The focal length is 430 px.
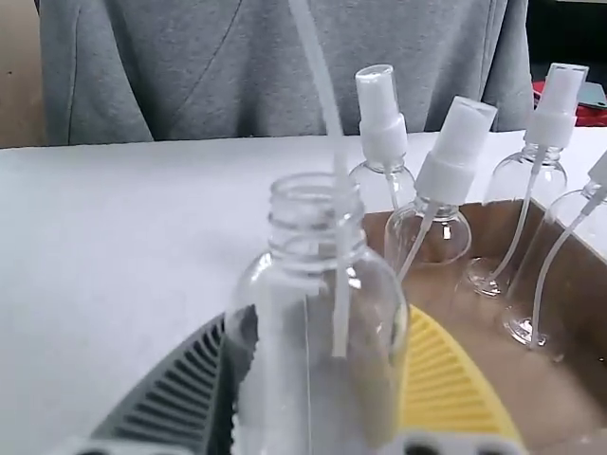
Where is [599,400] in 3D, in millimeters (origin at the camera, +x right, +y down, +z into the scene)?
(164, 96, 237)

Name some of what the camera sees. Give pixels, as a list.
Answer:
- box floor (493, 352)
- clear bottle (313, 314)
- thin dip tube (337, 143)

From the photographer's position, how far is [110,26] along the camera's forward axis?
1.353 feet

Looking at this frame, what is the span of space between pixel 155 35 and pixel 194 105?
0.256ft

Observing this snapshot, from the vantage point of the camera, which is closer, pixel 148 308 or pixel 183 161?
pixel 148 308

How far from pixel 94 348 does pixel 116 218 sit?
0.402ft

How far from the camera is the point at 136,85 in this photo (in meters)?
0.463

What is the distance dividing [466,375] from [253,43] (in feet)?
1.319

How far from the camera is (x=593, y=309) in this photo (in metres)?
0.259

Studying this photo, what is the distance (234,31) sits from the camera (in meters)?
0.423

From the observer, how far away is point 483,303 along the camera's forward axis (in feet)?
0.953

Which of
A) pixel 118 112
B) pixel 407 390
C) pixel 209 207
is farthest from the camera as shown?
pixel 118 112

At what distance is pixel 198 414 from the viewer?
106 millimetres

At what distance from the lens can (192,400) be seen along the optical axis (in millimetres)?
110

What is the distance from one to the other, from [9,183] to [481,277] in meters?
0.397

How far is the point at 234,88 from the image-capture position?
1.525ft

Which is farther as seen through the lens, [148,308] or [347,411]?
[148,308]

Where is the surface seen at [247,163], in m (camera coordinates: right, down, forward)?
(-0.055, -0.060, 0.397)
